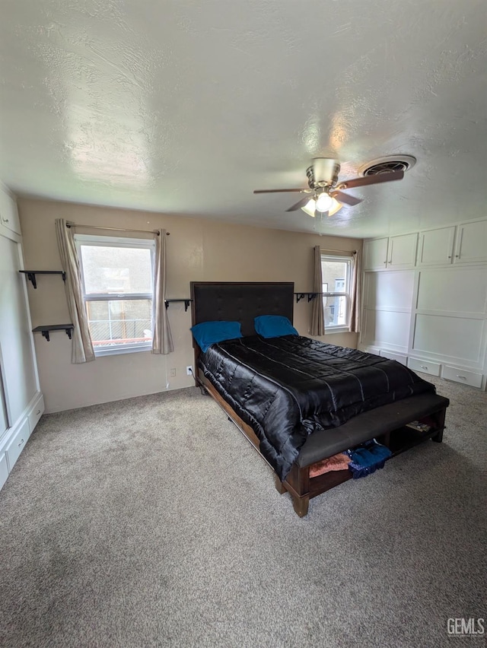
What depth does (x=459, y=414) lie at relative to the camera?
2861mm

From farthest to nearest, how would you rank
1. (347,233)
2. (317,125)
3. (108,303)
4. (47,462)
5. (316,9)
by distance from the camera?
1. (347,233)
2. (108,303)
3. (47,462)
4. (317,125)
5. (316,9)

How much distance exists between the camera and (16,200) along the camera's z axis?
2.59 meters

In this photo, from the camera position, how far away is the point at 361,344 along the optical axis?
525 centimetres

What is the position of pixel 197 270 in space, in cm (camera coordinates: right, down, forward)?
(-65, -76, 359)

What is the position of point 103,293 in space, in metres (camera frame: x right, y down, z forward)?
(-1.72, -0.37, 3.11)

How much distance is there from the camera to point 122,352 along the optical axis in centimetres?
323

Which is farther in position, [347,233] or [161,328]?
[347,233]

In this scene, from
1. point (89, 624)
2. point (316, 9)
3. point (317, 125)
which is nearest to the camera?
point (316, 9)

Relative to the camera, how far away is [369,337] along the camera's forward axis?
5.10 m

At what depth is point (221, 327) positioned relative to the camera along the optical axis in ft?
11.8

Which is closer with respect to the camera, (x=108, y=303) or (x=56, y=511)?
(x=56, y=511)

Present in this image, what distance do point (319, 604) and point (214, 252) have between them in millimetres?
3519

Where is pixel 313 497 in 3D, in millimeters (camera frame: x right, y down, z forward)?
(488, 1205, 1762)

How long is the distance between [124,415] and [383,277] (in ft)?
15.7

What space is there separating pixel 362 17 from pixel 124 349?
3343 mm

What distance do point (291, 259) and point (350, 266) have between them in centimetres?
145

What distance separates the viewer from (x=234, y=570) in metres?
1.32

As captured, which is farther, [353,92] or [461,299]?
[461,299]

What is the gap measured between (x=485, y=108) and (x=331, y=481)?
2.33 m

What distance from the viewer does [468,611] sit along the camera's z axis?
3.75ft

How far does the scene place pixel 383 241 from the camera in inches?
184

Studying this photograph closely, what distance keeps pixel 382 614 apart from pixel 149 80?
8.59 ft
